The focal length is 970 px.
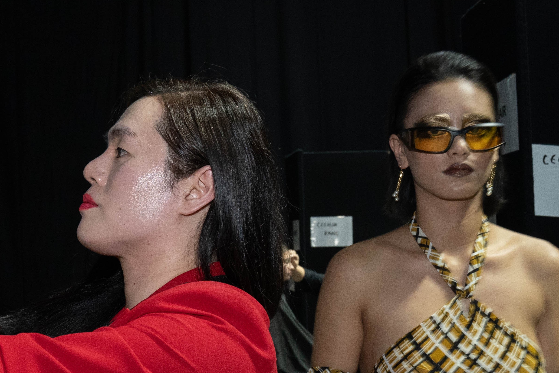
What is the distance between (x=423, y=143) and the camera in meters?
2.11

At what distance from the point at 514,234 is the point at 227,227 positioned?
3.33 ft

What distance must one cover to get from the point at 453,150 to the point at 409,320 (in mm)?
368

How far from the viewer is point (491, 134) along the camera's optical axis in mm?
2102

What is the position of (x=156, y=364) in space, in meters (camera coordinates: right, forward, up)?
(-0.14, 1.10, -0.20)

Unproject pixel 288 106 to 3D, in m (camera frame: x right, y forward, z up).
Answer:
(0.06, 7.52, 0.61)

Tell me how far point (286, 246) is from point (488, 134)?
73 cm

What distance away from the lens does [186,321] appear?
3.78ft

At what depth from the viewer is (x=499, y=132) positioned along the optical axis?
2130mm

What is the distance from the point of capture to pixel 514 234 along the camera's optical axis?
2.19 meters

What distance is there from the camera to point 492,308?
6.76 ft

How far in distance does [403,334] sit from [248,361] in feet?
2.90

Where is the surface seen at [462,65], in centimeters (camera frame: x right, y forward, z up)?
(39, 217, 26)

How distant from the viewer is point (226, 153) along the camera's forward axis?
1.36 m

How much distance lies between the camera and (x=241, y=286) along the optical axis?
4.48 ft

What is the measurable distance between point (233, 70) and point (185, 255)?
620 centimetres

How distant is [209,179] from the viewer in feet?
4.46
